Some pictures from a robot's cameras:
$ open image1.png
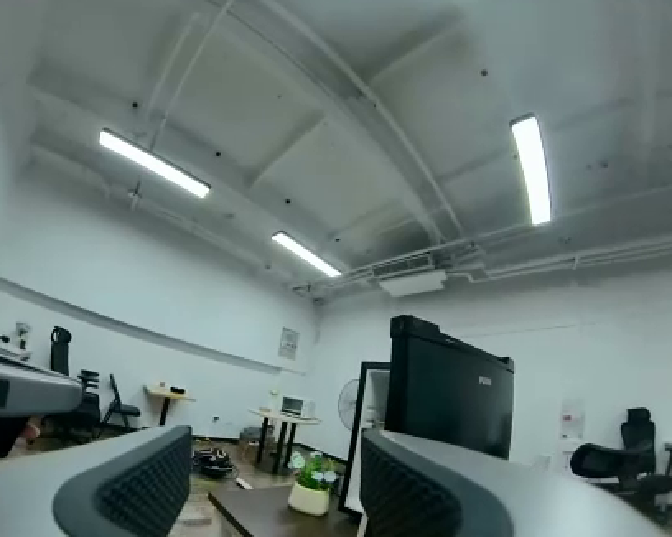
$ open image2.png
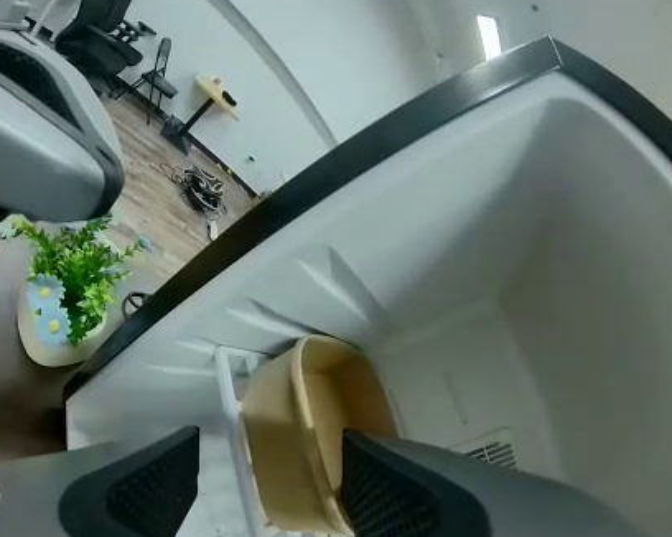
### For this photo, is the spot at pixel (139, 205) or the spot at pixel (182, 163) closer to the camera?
The spot at pixel (139, 205) is the nearer one.

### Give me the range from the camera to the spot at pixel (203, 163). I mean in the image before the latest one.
Maybe 2.50 m.

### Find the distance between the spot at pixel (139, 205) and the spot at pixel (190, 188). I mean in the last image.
Best guess: 0.58 m.

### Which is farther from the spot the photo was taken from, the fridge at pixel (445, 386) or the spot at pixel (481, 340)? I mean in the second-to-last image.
The spot at pixel (481, 340) is more distant.

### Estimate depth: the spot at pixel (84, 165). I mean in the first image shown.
Depth: 2.10 m.

